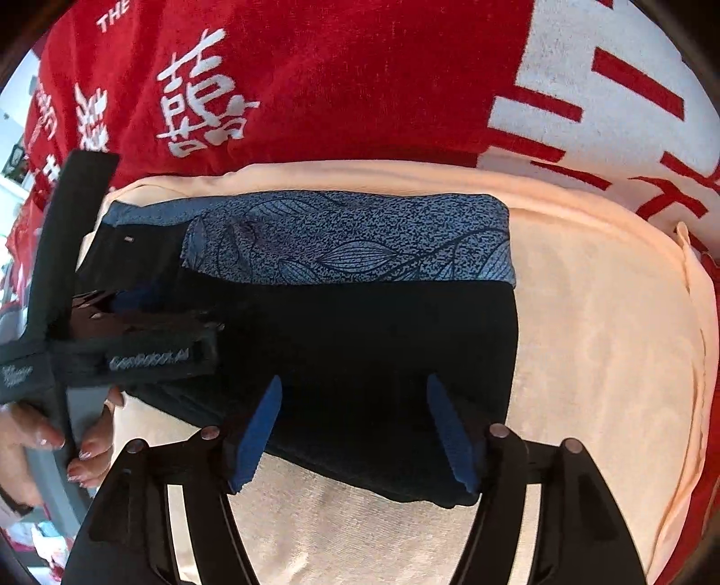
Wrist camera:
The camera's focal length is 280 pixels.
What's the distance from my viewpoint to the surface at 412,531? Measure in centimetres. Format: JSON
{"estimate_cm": 11.3}

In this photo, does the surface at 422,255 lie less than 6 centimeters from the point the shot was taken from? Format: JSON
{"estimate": false}

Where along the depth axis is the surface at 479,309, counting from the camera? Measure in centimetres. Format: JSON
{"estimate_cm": 12.1}

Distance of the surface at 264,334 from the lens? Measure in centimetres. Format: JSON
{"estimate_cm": 14.2}

